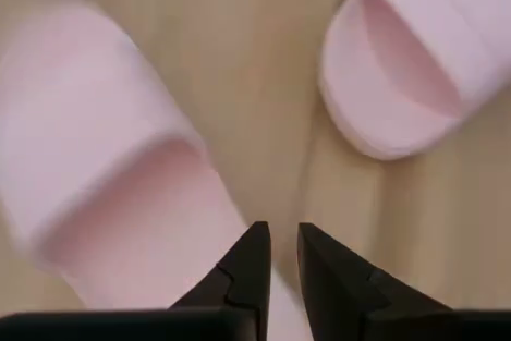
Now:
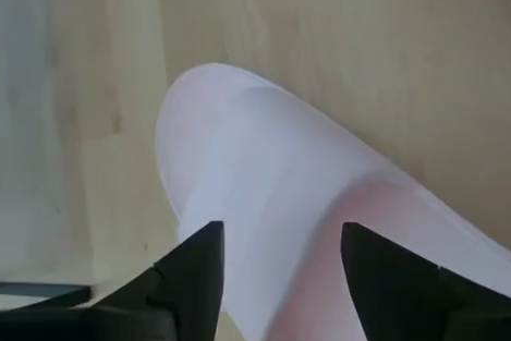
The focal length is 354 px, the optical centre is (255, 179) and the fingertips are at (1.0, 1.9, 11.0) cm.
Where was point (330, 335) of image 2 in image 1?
[100, 276]
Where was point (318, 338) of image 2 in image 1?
[85, 275]
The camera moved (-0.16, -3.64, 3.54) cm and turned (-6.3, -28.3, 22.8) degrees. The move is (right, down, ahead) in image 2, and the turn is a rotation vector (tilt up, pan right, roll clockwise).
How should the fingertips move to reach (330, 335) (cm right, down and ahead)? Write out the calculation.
Match in image 1: (100, 276)
Lens distortion: small
With the camera's turn undone = (100, 276) rotated by (6.3, 28.3, -22.8) degrees = (319, 246)
Parallax in y = 246 - 335 = -89 px
Pixels from centre = 246 - 179 = 67 px
Depth = (focal length · move down - pixels from centre · move ahead) / parallax = (354 · (-3.64) - 67 · 3.54) / (-89) = (-1288.56 - 237.18) / (-89) = -1525.74 / (-89) = 17.1 cm
Right of the camera = (x - centre x) · depth / focal length = (330 - 255) · 17.1 / 354 = 3.6 cm
Down from the camera = (y - centre y) · depth / focal length = (335 - 179) · 17.1 / 354 = 7.5 cm
From the fingertips = (right, down, depth) - fingertips = (3.6, 7.5, 17.1) - (1.0, 1.9, 11.0) = (2.6, 5.6, 6.1) cm
Between the fingers? no
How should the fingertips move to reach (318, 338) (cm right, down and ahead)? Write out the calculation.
Match in image 1: (85, 275)
Lens distortion: small
With the camera's turn undone = (85, 275) rotated by (6.3, 28.3, -22.8) degrees = (306, 248)
Parallax in y = 248 - 338 = -90 px
Pixels from centre = 248 - 179 = 69 px
Depth = (focal length · move down - pixels from centre · move ahead) / parallax = (354 · (-3.64) - 69 · 3.54) / (-90) = (-1288.56 - 244.26) / (-90) = -1532.82 / (-90) = 17.0 cm
Right of the camera = (x - centre x) · depth / focal length = (318 - 255) · 17.0 / 354 = 3.0 cm
Down from the camera = (y - centre y) · depth / focal length = (338 - 179) · 17.0 / 354 = 7.6 cm
From the fingertips = (right, down, depth) - fingertips = (3.0, 7.6, 17.0) - (1.0, 1.9, 11.0) = (2.0, 5.7, 6.0) cm
Between the fingers? no
